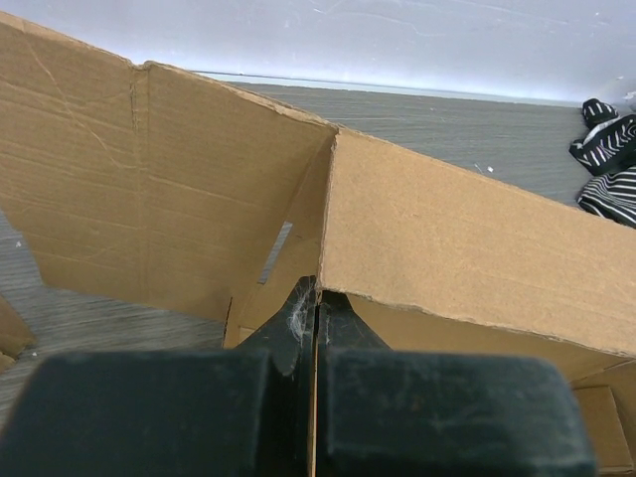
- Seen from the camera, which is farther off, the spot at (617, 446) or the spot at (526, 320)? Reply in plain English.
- The farther one is the spot at (617, 446).
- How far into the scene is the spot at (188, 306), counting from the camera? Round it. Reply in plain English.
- Maybe 0.25 metres.
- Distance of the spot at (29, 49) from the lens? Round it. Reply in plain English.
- 0.11 metres from the camera.
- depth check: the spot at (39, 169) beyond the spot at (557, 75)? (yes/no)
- No.
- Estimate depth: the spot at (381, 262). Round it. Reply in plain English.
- 0.11 metres or so.
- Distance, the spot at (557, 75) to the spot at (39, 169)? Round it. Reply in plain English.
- I'd say 0.62 metres.
